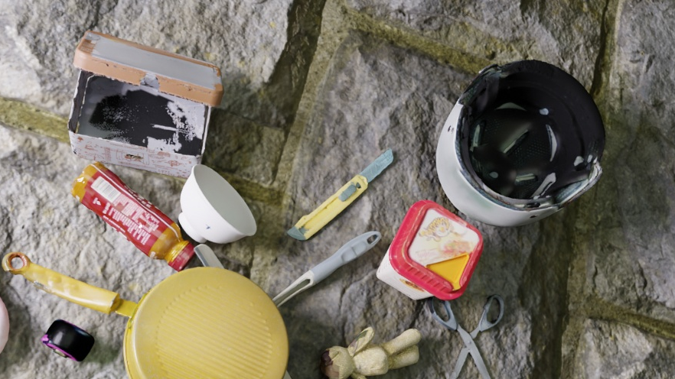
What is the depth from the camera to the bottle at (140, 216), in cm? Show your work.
Edge pixels: (80, 173), (189, 261)
Actual size across the line of sight ≈ 18.1 cm
Apparent size = √((189 - 80)² + (261 - 173)²) = 140 px
Focal length ≈ 700 px
Depth = focal length · actual size / apparent size = 700 · 18.1 / 140 = 90.5 cm
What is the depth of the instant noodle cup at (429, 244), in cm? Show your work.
Edge pixels: (455, 214), (411, 298)
Actual size across the line of sight ≈ 13.2 cm
Apparent size = √((455 - 411)² + (298 - 214)²) = 95 px
Depth = focal length · actual size / apparent size = 700 · 13.2 / 95 = 97.3 cm
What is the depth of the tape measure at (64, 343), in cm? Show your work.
Edge pixels: (47, 329), (90, 351)
Actual size across the line of sight ≈ 5.9 cm
Apparent size = √((90 - 47)² + (351 - 329)²) = 48 px
Depth = focal length · actual size / apparent size = 700 · 5.9 / 48 = 86.0 cm
